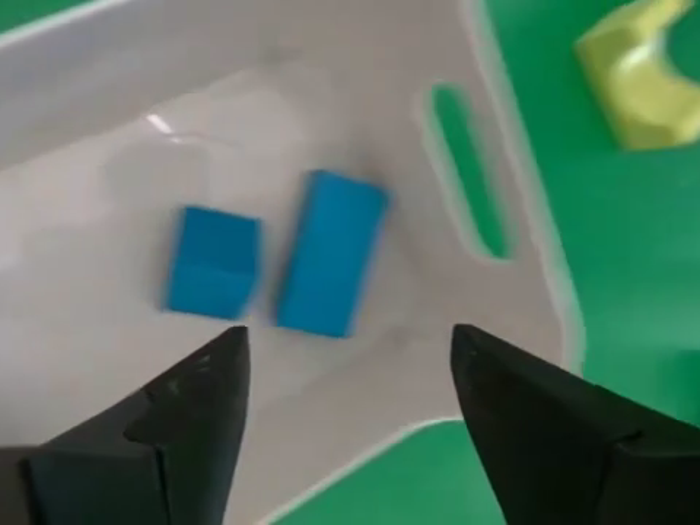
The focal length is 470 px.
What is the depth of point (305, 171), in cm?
18.6
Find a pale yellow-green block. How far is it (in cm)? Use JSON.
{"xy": [664, 110], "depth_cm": 21.4}
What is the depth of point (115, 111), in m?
0.15
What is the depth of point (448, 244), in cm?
17.5
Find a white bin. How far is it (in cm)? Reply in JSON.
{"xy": [16, 181], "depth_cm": 15.3}
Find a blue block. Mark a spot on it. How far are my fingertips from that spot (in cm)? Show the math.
Where the fingertips would meet: pixel (351, 350), depth ≈ 11.0 cm
Blue block: pixel (347, 203), depth ≈ 17.5 cm
Ahead = object depth - fingertip depth = 17.5 - 11.0 = 6.5 cm
Right of the fingertips ≈ 0.5 cm
Down from the fingertips ≈ -4.3 cm
Straight-line distance = sqrt(ahead^2 + right^2 + down^2) = sqrt(6.5^2 + 0.5^2 + (-4.3)^2) = 7.8 cm
